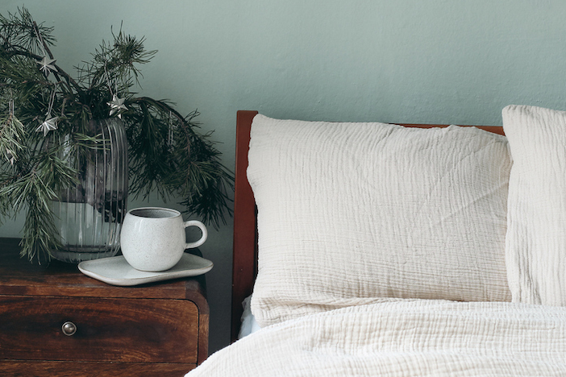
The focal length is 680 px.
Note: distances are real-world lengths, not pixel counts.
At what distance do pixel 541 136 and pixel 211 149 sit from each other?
756 millimetres

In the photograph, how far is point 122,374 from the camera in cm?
136

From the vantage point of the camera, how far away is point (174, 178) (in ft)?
5.08

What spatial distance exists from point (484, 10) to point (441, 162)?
1.68 ft

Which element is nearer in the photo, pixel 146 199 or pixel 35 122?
pixel 35 122

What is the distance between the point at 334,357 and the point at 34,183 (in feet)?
2.28

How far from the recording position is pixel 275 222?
1.39m

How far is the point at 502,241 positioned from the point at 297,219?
421 millimetres

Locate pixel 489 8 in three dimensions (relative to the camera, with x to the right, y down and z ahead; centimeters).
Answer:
(52, -46, 168)

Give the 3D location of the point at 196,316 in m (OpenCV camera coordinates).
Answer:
(-0.17, 0.25, 1.36)

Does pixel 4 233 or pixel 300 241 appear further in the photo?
pixel 4 233

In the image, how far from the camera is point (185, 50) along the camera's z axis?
166cm

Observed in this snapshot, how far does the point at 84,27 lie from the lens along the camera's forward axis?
1.63m

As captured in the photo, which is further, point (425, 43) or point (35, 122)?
point (425, 43)

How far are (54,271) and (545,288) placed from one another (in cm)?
99

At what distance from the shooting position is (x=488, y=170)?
1.44 meters

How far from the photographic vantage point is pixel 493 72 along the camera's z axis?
1.71 meters

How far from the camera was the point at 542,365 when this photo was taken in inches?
39.3

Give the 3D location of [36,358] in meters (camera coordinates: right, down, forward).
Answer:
(-0.48, 0.33, 1.35)

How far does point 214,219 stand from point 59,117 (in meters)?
0.45

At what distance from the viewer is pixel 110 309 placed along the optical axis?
1.35 meters
